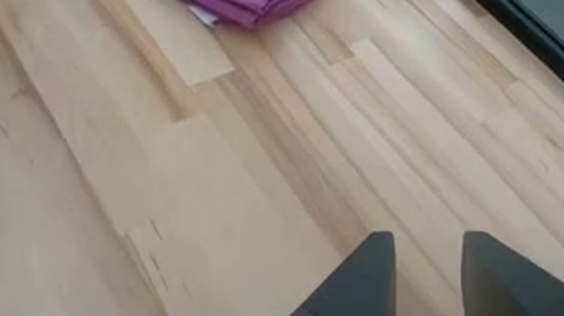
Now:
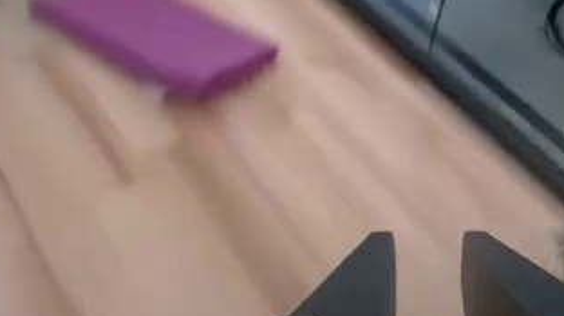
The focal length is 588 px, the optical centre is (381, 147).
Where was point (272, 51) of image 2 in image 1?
out of view
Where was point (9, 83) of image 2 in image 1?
[43, 0]
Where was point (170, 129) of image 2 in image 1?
[222, 57]
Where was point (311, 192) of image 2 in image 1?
[375, 132]
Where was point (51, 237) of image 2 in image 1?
[99, 172]
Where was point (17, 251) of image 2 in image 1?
[63, 186]
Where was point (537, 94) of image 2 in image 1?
out of view
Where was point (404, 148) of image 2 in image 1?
[471, 88]
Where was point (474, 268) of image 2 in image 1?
on the gripper
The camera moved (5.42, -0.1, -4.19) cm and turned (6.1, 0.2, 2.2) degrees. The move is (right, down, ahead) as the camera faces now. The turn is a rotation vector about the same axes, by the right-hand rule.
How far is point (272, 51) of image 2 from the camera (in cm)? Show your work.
In image 1: out of view, so can't triangulate
Depth by eye ≈ 59.0 cm
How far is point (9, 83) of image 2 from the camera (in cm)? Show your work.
In image 1: (43, 0)
Lens distortion: small
Corrected for the turn = (43, 0) rotated by (-6.1, -0.2, -2.2) degrees = (43, 78)
Parallax in x = 43 − 9 = 34 px
Pixels from centre = 43 − 381 = -338 px
Depth = (focal length × move right − pixels from centre × move ahead) ÷ parallax = (588 × 5.42 − (-338) × (-4.19)) ÷ 34 = (3186.96 − 1416.22) ÷ 34 = 1770.74 ÷ 34 = 52.1 cm
